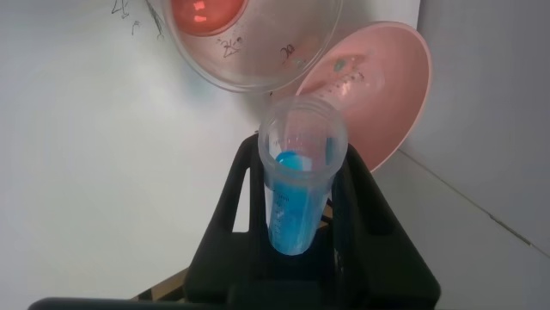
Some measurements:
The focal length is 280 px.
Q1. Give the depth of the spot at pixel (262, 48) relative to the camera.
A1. 23.7 centimetres

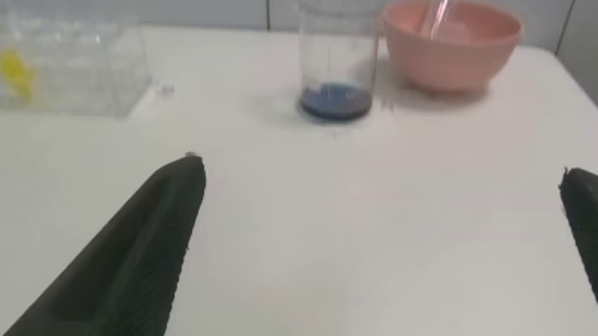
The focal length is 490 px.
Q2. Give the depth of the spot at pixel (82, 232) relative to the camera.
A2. 35.1 centimetres

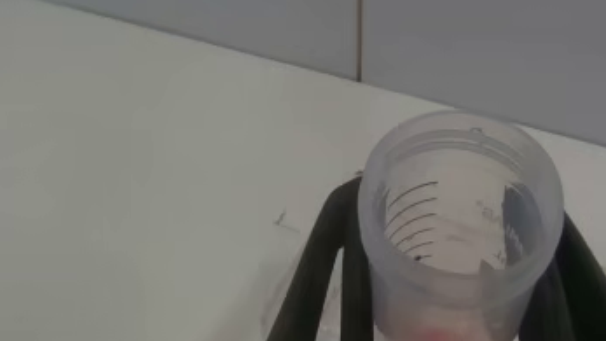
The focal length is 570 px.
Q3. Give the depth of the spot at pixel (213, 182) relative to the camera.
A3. 38.8 centimetres

